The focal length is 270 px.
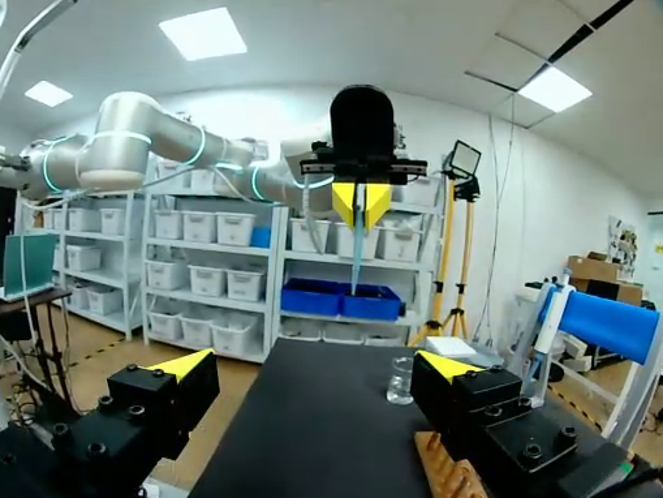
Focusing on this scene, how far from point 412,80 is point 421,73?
14.3 centimetres

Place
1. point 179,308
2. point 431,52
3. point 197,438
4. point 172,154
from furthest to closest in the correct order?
point 179,308, point 431,52, point 197,438, point 172,154

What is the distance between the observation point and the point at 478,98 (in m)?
2.19

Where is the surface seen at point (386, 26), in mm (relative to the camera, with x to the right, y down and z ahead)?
(422, -1615, 1487)

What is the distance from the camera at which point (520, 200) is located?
243.8 cm

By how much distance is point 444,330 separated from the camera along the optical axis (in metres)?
2.37

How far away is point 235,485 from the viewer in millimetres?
230

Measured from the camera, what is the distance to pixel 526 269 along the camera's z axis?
2.44 m

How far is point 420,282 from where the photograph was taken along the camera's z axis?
236.6 centimetres

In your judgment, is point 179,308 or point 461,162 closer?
point 461,162

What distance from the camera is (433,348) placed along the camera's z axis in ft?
2.12

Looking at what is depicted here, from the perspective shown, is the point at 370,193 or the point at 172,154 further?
the point at 172,154

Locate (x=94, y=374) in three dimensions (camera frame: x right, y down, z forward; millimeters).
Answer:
(-1680, 888, 1250)

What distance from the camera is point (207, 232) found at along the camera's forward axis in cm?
195.8

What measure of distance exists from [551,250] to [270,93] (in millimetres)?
3534

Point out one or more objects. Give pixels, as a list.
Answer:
- test tube (358, 254)

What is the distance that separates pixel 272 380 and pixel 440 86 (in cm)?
272.4

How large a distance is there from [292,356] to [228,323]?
5.345ft
